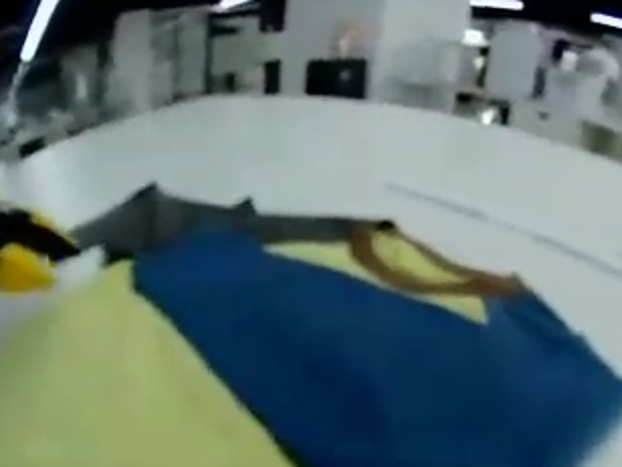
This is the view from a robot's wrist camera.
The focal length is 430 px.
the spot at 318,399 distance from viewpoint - 0.18 metres
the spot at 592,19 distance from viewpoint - 4.94 metres
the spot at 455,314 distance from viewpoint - 0.23 metres
